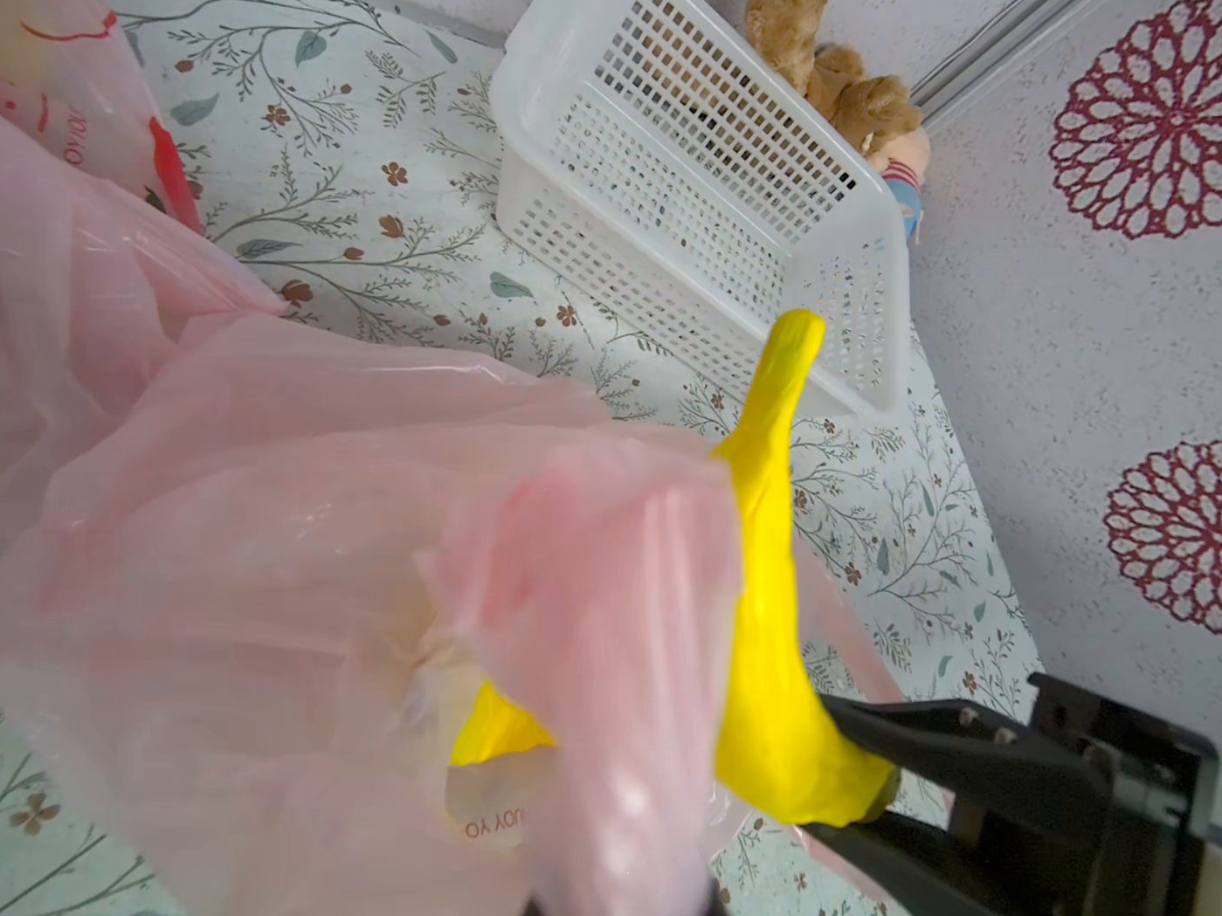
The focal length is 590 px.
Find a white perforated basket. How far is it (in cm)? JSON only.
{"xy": [685, 188], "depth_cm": 53.7}
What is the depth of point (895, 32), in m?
0.645
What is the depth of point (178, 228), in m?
0.224
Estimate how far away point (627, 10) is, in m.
0.473
